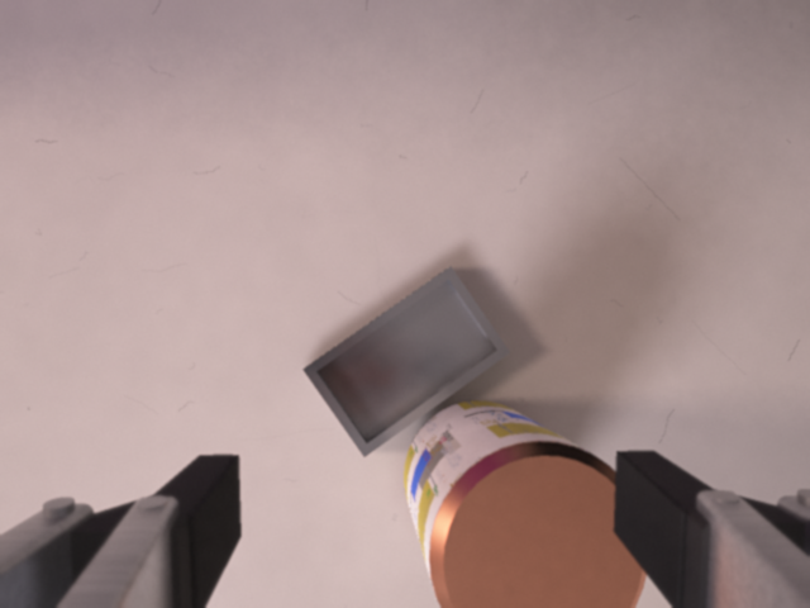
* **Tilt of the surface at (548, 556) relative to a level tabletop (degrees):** 0
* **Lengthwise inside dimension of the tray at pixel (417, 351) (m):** 0.077
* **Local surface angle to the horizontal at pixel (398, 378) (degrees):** 0
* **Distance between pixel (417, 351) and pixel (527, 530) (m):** 0.120
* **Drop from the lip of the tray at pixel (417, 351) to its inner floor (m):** 0.008
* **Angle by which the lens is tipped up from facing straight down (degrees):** 5
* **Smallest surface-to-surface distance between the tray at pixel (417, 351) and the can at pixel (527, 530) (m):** 0.005
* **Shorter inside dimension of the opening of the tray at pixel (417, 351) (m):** 0.042
